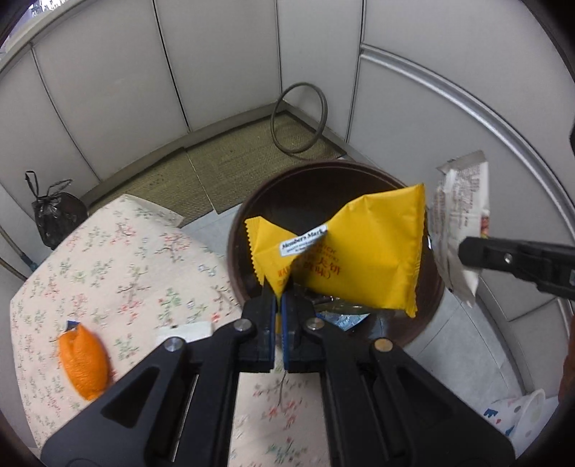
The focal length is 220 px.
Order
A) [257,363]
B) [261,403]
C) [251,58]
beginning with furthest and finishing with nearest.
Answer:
[251,58] > [261,403] > [257,363]

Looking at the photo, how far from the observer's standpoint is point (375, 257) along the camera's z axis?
0.280ft

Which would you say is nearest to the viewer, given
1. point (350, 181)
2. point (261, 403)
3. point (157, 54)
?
point (261, 403)

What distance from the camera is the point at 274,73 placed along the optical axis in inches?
27.55

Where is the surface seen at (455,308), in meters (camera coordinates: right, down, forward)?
(0.461, 0.213, 0.407)

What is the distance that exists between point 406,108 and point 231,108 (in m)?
0.61

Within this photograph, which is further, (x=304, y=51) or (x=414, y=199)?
(x=304, y=51)

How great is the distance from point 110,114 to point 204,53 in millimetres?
355

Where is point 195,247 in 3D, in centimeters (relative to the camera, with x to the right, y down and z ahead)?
(-10.3, 2.6, 26.3)

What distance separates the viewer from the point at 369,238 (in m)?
0.09

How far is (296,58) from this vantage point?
0.59m

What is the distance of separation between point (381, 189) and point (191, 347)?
0.978 ft

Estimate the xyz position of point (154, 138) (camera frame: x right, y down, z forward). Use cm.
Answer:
(-43.5, -31.1, 64.9)

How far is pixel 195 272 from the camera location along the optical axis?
0.24 m

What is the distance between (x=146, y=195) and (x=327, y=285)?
2.443ft

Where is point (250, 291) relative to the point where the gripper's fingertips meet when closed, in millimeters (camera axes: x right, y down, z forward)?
(-28, 31, 88)

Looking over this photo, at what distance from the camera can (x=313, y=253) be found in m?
0.11

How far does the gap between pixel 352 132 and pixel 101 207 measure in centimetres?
91.5

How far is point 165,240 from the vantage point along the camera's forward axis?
0.876ft

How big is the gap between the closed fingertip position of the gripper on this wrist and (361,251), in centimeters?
6.0

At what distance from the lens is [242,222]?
0.24 meters

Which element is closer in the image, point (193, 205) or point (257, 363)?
point (257, 363)

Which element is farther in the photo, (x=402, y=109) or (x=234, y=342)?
(x=402, y=109)

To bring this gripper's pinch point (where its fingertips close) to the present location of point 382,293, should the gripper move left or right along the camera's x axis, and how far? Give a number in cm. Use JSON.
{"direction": "right", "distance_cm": 4.6}

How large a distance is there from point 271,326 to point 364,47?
576 mm

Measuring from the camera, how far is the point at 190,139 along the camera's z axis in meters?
0.74

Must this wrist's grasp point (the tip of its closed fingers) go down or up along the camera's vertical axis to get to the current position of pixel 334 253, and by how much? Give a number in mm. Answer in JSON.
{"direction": "up", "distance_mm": 22}
